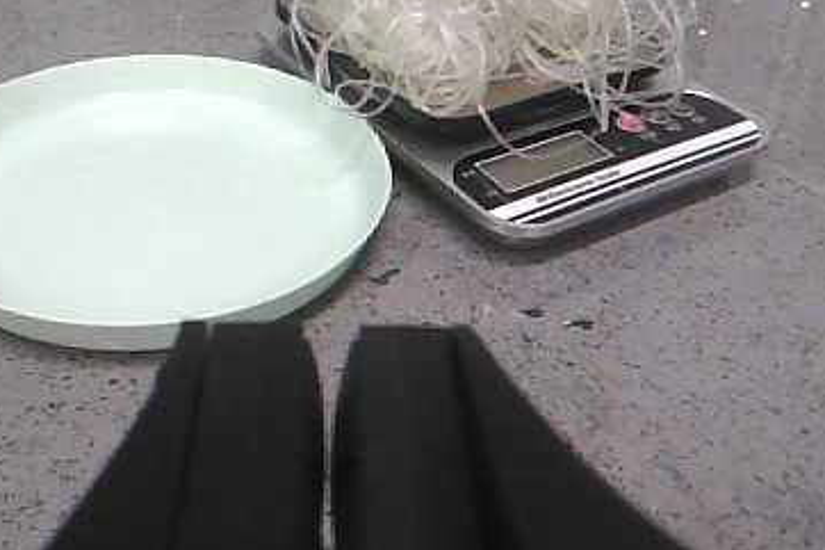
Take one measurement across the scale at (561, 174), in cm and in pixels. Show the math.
Actual size ≈ 13.7 cm
Opposite edges: (399, 163), (741, 163)
Size in pixels = 741 − 399 = 342 px
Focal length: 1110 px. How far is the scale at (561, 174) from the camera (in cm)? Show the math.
Depth = focal length × actual size / size in pixels = 1110 × 13.7 / 342 = 44.5 cm
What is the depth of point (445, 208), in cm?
44.0
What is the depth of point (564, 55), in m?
0.467
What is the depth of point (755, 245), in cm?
42.6
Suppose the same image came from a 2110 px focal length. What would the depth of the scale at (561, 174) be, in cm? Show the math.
Depth = focal length × actual size / size in pixels = 2110 × 13.7 / 342 = 84.5 cm
